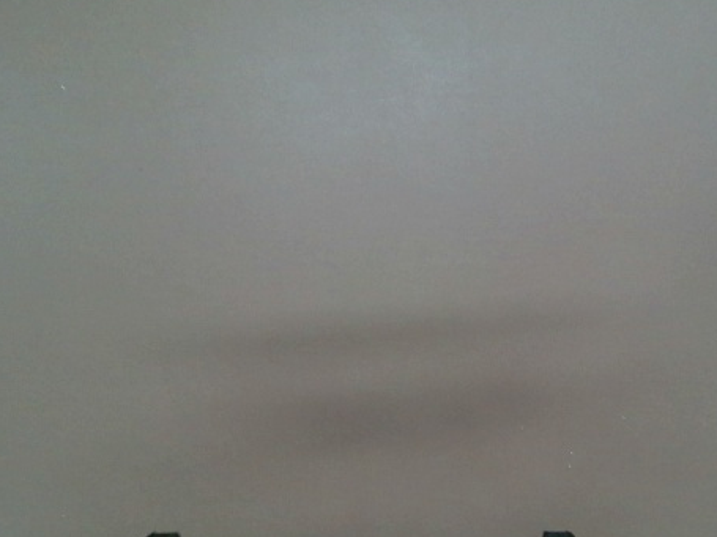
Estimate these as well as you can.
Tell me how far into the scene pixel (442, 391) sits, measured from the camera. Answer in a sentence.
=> Looking through the camera, pixel (442, 391) is about 62.0 cm away.
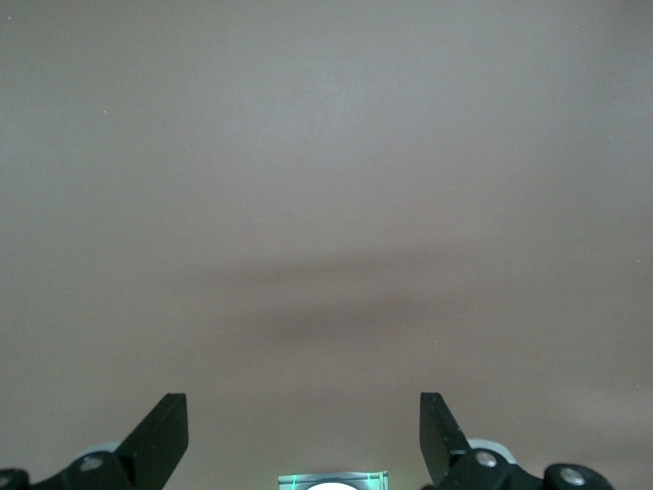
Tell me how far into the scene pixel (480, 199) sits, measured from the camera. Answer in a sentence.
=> Looking through the camera, pixel (480, 199) is about 60.1 cm away.
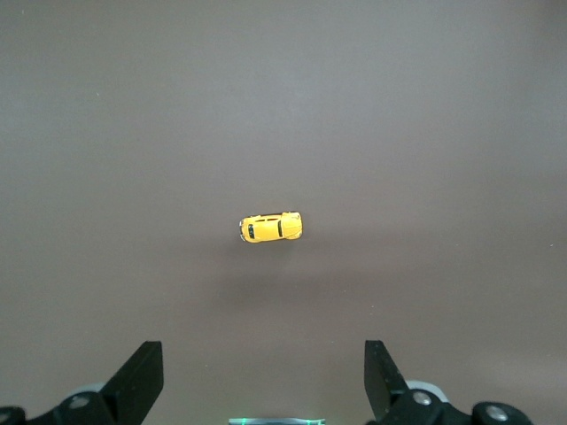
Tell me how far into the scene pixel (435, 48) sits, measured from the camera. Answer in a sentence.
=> Looking through the camera, pixel (435, 48) is about 56.5 cm away.
